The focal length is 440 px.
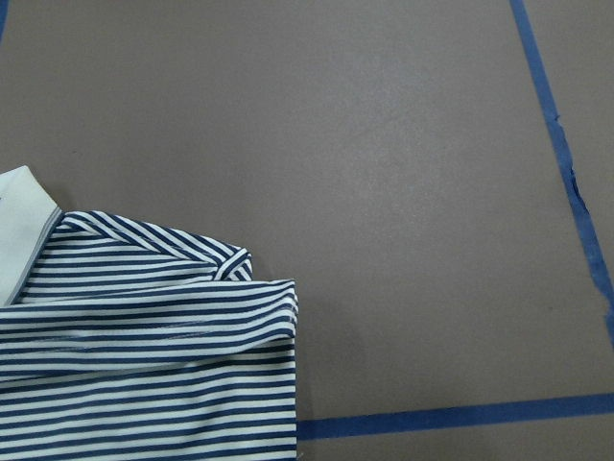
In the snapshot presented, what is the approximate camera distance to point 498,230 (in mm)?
272

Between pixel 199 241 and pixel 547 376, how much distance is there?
214 mm

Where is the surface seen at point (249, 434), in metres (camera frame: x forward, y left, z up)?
(0.232, 0.031, -0.108)

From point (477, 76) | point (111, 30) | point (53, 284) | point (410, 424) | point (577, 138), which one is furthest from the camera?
point (111, 30)

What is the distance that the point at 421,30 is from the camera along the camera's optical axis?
0.328 m

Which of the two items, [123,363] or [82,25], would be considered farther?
[82,25]

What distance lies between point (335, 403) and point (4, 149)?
0.917 feet

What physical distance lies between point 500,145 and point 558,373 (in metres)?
0.143

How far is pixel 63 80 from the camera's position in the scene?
326 mm

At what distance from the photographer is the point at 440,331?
0.252 metres

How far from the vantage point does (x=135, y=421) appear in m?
0.235

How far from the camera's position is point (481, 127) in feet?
0.976

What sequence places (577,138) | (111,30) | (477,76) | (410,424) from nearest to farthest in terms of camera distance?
(410,424)
(577,138)
(477,76)
(111,30)

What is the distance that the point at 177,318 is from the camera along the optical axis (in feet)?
0.808

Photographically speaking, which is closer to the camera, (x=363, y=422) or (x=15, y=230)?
(x=363, y=422)

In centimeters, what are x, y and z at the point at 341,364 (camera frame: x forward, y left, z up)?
(24.8, -1.8, -7.6)

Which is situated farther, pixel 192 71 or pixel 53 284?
pixel 192 71

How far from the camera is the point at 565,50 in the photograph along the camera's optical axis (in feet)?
1.038

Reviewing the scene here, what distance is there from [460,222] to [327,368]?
12.0 cm

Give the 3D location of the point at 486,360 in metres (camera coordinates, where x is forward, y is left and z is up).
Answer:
(0.246, -0.099, -0.073)

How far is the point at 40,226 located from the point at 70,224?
0.70 inches

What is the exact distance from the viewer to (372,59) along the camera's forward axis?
1.054 ft

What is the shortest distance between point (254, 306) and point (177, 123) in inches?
5.73
